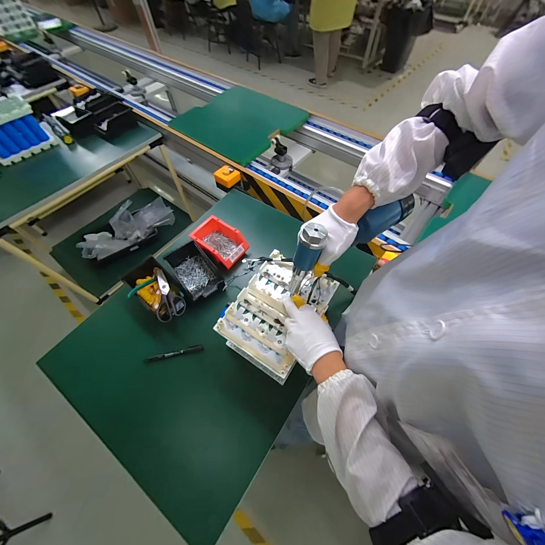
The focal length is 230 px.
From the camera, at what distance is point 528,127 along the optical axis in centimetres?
24.9

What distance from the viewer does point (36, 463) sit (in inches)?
49.87

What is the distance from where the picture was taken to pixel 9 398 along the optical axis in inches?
54.82

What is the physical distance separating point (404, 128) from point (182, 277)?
0.651 metres

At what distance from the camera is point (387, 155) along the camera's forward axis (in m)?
0.340

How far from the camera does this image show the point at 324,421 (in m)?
0.320

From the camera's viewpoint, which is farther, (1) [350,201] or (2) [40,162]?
(2) [40,162]

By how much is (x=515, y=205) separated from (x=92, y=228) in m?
2.196

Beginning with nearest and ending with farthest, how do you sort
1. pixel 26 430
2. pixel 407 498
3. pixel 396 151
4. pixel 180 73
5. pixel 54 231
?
pixel 407 498
pixel 396 151
pixel 26 430
pixel 180 73
pixel 54 231

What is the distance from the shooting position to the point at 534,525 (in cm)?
15.1

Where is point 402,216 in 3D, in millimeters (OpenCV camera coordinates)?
(263, -113, 471)

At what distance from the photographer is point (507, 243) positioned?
196 mm

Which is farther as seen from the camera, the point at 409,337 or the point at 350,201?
the point at 350,201

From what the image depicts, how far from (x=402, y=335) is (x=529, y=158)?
201 millimetres

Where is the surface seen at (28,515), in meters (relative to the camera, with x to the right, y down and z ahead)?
(-1.137, 1.134, 1.086)

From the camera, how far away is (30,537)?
41.79 inches

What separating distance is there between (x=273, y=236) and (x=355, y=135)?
2.368 ft

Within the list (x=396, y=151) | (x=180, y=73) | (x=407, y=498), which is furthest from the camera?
(x=180, y=73)

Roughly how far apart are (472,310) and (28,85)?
280.3 cm

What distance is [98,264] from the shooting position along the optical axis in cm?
165.0

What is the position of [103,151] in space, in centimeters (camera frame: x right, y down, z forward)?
(-87.4, -62.4, 120.2)

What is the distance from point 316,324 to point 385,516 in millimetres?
247

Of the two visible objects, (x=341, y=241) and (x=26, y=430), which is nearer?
(x=341, y=241)
